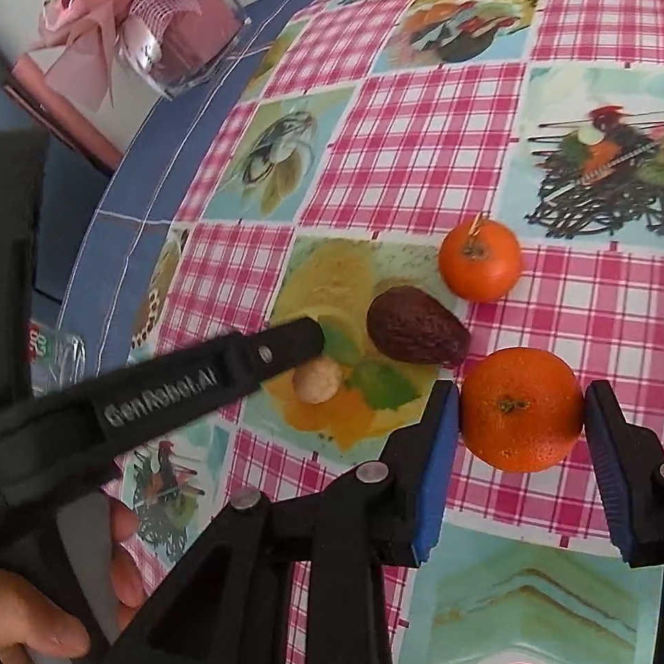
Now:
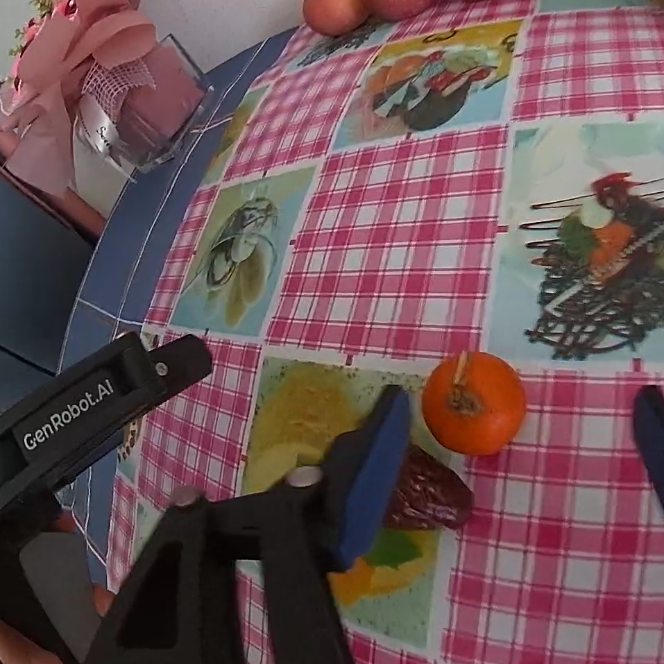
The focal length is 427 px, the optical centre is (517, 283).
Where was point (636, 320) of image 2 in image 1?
[616, 214]
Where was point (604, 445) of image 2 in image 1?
[583, 305]
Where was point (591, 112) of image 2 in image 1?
[595, 59]
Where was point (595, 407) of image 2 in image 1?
[578, 275]
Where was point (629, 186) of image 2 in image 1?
[620, 117]
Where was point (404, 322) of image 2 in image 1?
[426, 206]
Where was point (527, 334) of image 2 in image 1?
[527, 218]
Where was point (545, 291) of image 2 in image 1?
[544, 187]
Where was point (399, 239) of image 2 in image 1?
[428, 144]
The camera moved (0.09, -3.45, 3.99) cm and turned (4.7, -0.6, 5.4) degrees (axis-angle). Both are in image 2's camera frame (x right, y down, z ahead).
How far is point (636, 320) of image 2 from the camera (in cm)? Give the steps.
Same point in image 1: (616, 214)
Lens distortion: small
With the camera's turn undone = (616, 214) rotated by (-4.7, 0.6, -5.4) degrees = (614, 240)
Disparity in y = 240 - 320 = -80 px
Pixels from centre = 240 - 283 = -43 px
Depth = (focal length * move down - pixels from centre * move ahead) / disparity = (427 * (-3.45) - (-43) * 3.99) / (-80) = (-1473.15 - (-171.57)) / (-80) = -1301.58 / (-80) = 16.3 cm
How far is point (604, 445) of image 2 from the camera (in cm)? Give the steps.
Same point in image 1: (583, 305)
Lens distortion: too large to triangulate
Depth by eye ~ 13.7 cm
